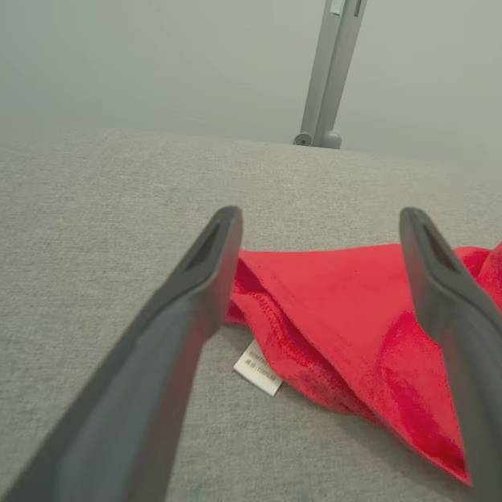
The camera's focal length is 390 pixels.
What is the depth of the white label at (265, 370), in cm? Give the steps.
Actual size: about 2.5 cm
Opposite edges: (242, 354), (281, 382)
Apparent size = sqrt((281 - 242)^2 + (382 - 354)^2) = 48 px
Depth = focal length * actual size / apparent size = 390 * 2.5 / 48 = 20.3 cm
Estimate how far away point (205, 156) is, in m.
0.356
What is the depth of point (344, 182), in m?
0.367
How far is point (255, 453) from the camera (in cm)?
17.3
